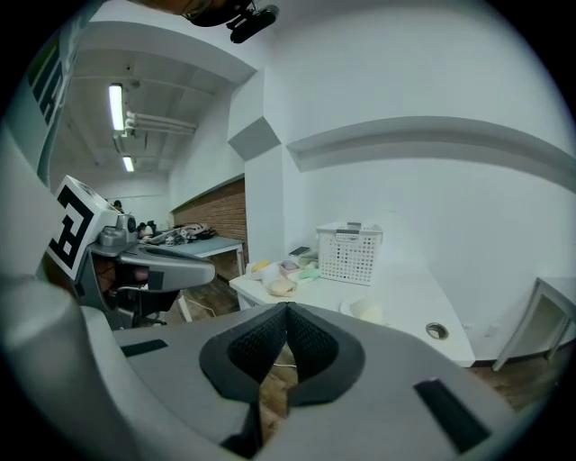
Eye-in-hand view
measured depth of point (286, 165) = 31.5 inches
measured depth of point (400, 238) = 23.7 inches
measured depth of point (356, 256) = 17.9 inches
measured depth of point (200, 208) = 83.1 inches
